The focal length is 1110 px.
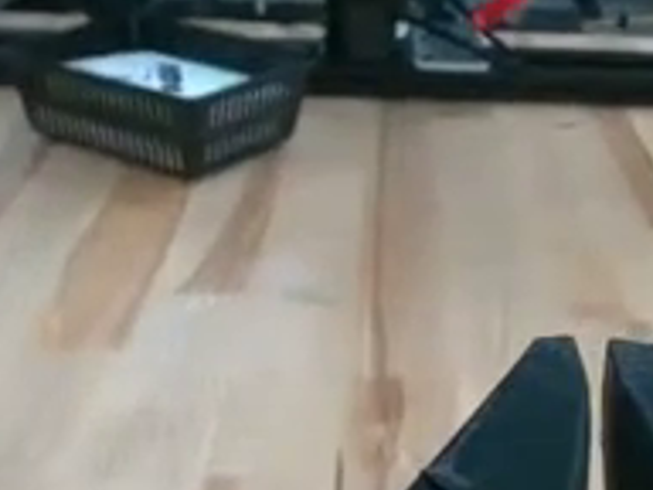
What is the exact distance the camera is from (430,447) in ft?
1.31

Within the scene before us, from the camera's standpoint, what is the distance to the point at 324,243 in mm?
548

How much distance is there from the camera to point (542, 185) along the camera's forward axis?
61.4cm

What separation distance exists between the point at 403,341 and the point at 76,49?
34.2cm

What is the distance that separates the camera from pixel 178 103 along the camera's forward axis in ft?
1.94

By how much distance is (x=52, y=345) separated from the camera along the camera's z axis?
466 mm

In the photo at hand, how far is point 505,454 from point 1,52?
0.74m

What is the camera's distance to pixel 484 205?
0.59m

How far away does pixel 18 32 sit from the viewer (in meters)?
0.81

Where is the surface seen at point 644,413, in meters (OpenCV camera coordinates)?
(0.025, 0.013, 0.086)

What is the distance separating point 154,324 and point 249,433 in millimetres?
91

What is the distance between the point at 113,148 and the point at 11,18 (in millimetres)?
248

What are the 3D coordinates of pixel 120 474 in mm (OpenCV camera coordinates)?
(-67, 77, 391)

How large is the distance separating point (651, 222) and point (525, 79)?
8.04 inches

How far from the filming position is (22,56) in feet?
2.19

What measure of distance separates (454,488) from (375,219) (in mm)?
499

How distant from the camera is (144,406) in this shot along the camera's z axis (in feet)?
1.40

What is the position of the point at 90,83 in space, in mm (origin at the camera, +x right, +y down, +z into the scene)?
(-126, -89, 631)
